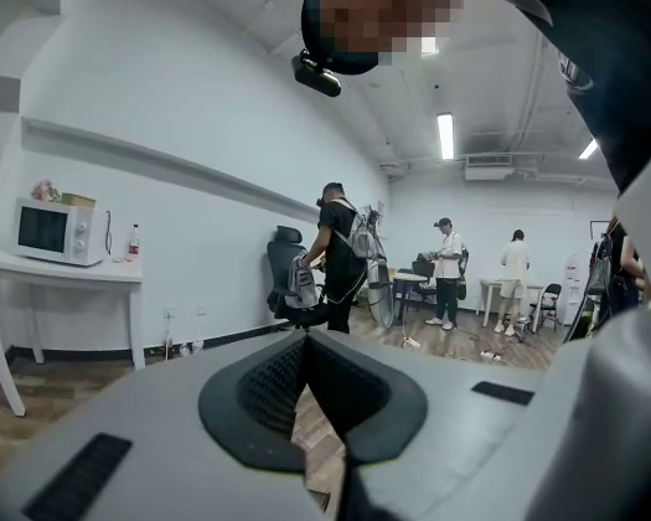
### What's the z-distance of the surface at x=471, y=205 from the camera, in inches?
Around 136.2 in

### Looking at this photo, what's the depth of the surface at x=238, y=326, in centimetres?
Around 163.2 cm

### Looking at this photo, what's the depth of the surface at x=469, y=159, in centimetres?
Around 298.0 cm

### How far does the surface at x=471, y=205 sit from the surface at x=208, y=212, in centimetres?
Around 472.8 cm

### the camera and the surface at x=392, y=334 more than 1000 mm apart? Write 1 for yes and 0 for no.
1

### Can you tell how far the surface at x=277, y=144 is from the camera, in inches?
Around 60.6 in

